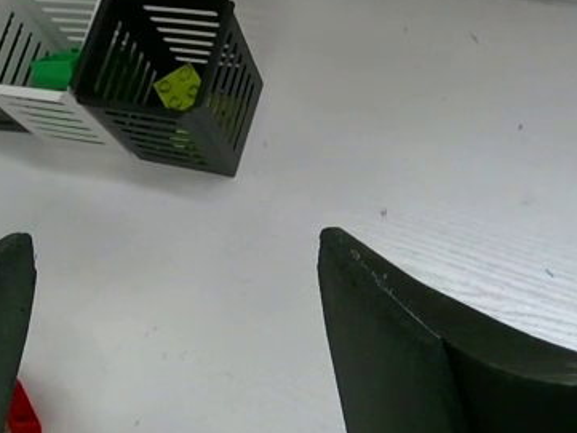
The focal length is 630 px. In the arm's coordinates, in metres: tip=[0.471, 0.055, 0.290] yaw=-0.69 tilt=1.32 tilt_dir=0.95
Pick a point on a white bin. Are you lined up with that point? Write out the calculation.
White bin: pixel (37, 15)
Where the gripper would land if lowered straight down: (307, 373)
Error right in the picture ~ -0.160 m
Error up in the picture ~ 0.241 m
Picture right, in the arm's axes = (cos(yaw), sin(yaw)) = (cos(-0.69), sin(-0.69)) = (0.771, -0.637)
Picture up, in the arm's axes = (-sin(yaw), cos(yaw)) = (0.637, 0.771)
Move = error right * picture right + error up * picture up = -0.160 * (0.771, -0.637) + 0.241 * (0.637, 0.771) = (0.030, 0.288) m
Goal = tip + move = (0.471, 0.055) + (0.030, 0.288) = (0.501, 0.343) m
Distance to move = sqrt(0.030**2 + 0.288**2) = 0.290 m
Lined up (within 0.02 m)? 0.290 >= 0.02, so no
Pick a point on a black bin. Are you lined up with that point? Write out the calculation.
Black bin: pixel (154, 29)
Where the gripper would land if lowered straight down: (307, 373)
Error right in the picture ~ -0.074 m
Error up in the picture ~ 0.214 m
Picture right, in the arm's axes = (cos(yaw), sin(yaw)) = (cos(-0.69), sin(-0.69)) = (0.771, -0.637)
Picture up, in the arm's axes = (-sin(yaw), cos(yaw)) = (0.637, 0.771)
Move = error right * picture right + error up * picture up = -0.074 * (0.771, -0.637) + 0.214 * (0.637, 0.771) = (0.079, 0.212) m
Goal = tip + move = (0.471, 0.055) + (0.079, 0.212) = (0.550, 0.267) m
Distance to move = sqrt(0.079**2 + 0.212**2) = 0.226 m
Lined up (within 0.02 m)? 0.226 >= 0.02, so no
